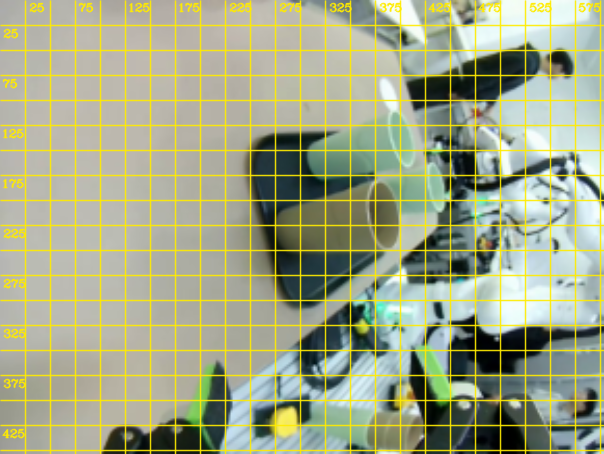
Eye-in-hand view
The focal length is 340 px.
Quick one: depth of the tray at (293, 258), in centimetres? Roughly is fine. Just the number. 51
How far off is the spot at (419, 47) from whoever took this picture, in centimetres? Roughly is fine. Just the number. 340
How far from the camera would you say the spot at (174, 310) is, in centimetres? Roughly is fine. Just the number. 36
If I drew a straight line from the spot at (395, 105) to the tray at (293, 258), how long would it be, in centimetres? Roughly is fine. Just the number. 62
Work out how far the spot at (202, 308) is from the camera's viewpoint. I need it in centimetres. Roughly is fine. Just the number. 38
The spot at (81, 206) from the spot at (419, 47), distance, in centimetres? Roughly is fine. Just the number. 406
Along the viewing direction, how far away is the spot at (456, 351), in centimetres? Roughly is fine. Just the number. 219
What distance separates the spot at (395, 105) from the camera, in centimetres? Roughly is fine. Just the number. 90
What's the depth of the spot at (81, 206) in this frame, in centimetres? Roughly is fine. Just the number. 29
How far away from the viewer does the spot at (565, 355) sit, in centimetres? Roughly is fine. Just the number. 284
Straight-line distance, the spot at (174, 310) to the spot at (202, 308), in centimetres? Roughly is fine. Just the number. 4
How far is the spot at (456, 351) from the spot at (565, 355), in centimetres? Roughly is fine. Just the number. 200
